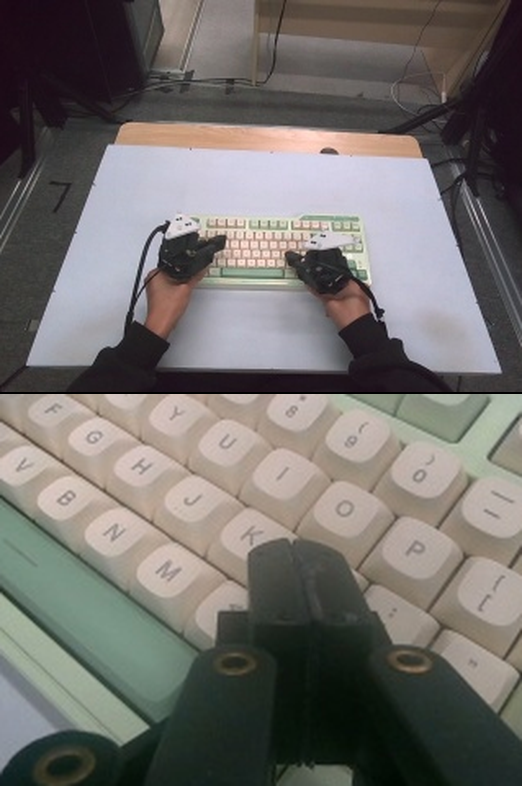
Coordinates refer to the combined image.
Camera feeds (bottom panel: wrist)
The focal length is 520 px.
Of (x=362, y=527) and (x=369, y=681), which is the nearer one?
(x=369, y=681)

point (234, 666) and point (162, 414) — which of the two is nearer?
point (234, 666)

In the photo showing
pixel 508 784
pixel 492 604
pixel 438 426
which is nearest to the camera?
pixel 508 784

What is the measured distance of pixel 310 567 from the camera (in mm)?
90

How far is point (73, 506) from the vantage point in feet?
0.43

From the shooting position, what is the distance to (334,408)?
0.449ft

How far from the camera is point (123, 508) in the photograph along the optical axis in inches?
5.27

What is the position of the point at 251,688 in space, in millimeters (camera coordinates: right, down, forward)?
(-1, 13, 67)

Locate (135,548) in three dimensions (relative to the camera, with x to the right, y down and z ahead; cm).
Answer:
(-3.0, -1.0, 12.4)

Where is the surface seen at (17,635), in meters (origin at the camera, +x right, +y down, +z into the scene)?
(-0.059, 0.011, 0.123)

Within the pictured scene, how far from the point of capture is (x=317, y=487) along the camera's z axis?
0.421 ft

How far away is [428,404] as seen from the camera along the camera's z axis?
0.437 ft

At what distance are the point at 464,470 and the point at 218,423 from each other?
0.07 meters

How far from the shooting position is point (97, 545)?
125 millimetres

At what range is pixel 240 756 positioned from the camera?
56mm

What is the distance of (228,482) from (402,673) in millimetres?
81

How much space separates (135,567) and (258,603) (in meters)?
0.05

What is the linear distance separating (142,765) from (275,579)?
3.8 centimetres

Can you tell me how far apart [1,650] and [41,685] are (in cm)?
1.6

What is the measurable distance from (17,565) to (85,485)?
2.8 cm

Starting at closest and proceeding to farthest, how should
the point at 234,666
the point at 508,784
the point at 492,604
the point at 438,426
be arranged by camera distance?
the point at 508,784
the point at 234,666
the point at 492,604
the point at 438,426

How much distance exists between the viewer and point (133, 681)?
4.40 inches
